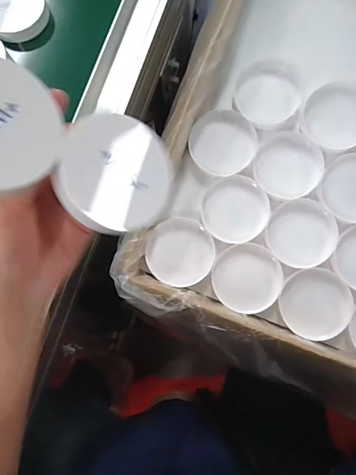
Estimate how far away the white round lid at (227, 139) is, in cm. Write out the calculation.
Opposite edges: (187, 144), (258, 144)
Actual size ~ 8.2 cm
Apparent size = 258 - 187 = 71 px
Focal length ~ 370 px
Depth = focal length * actual size / apparent size = 370 * 8.2 / 71 = 42.7 cm
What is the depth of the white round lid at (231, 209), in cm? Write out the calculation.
Opposite edges: (200, 209), (270, 209)
Actual size ~ 8.0 cm
Apparent size = 270 - 200 = 70 px
Depth = focal length * actual size / apparent size = 370 * 8.0 / 70 = 42.3 cm
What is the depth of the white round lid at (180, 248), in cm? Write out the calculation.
Opposite edges: (144, 252), (215, 252)
Actual size ~ 8.1 cm
Apparent size = 215 - 144 = 71 px
Depth = focal length * actual size / apparent size = 370 * 8.1 / 71 = 42.2 cm
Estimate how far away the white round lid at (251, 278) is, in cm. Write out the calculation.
Opposite edges: (210, 278), (283, 278)
Actual size ~ 8.3 cm
Apparent size = 283 - 210 = 73 px
Depth = focal length * actual size / apparent size = 370 * 8.3 / 73 = 42.1 cm
